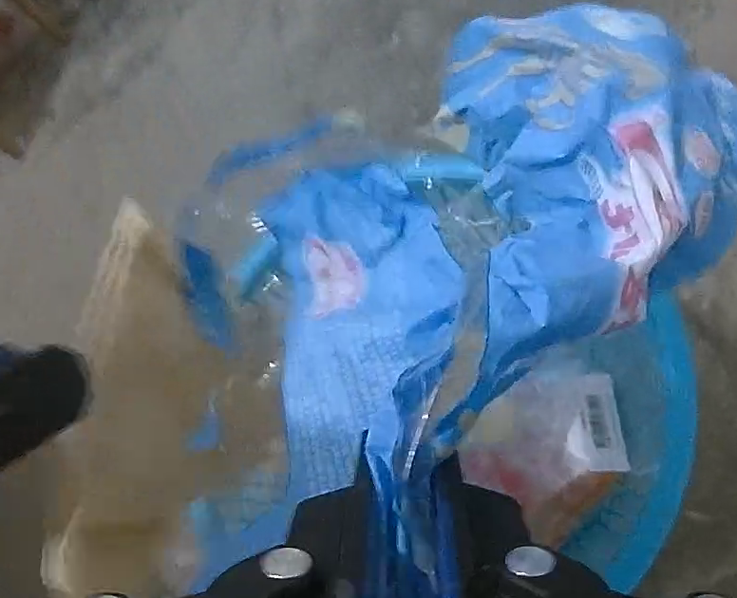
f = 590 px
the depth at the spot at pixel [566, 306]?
10.3 centimeters.
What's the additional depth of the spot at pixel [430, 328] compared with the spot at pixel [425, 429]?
2.0 centimeters.
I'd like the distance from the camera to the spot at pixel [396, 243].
13.5 centimeters.
